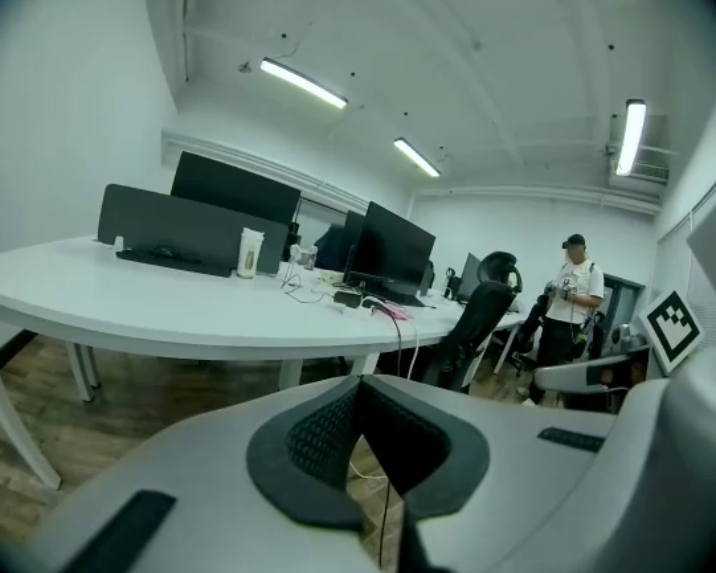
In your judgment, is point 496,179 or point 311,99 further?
point 496,179

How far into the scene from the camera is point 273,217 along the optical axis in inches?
37.48

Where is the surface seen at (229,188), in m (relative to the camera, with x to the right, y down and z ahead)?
(-0.599, -0.457, 0.778)

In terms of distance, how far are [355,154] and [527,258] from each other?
3.874m

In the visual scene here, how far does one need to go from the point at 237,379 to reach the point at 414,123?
423.4 centimetres

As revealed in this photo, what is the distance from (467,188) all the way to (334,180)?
279.2cm

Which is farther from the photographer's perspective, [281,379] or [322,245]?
[322,245]

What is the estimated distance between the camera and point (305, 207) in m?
3.938

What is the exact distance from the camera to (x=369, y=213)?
0.911m

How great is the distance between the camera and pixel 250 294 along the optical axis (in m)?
0.588

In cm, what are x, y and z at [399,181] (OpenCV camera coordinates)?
(101.4, -256.9, 451.5)

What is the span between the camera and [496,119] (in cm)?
209.6

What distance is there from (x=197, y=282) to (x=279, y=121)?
12.159 ft

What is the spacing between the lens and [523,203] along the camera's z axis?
2968 millimetres

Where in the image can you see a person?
(573, 297)

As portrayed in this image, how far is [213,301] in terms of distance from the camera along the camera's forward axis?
0.445 m

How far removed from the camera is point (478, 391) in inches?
66.44

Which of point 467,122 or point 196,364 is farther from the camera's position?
point 467,122
